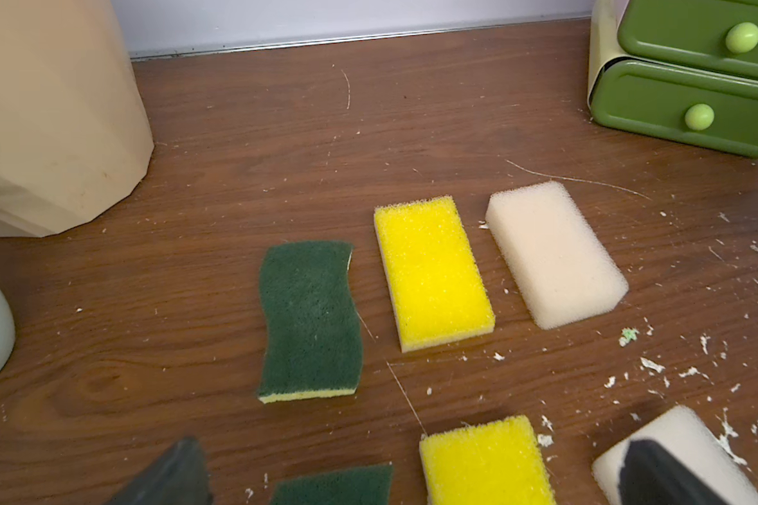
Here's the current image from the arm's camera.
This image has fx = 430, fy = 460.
**The pale sponge seen at (x=566, y=273) is the target. Which way does the yellow sponge seen at (x=442, y=308) have to move in the image to reach it, right or left?**
right

**Considering only width, is the yellow sponge seen at (x=442, y=308) too wide to pass between fingers opened to 4 centimetres? Write 1 for yes and 0 for no.**
1

**With the gripper camera view in mind, would the pale sponge seen at (x=566, y=273) be wider than 20 centimetres? Write 1 for yes and 0 for no.**
0

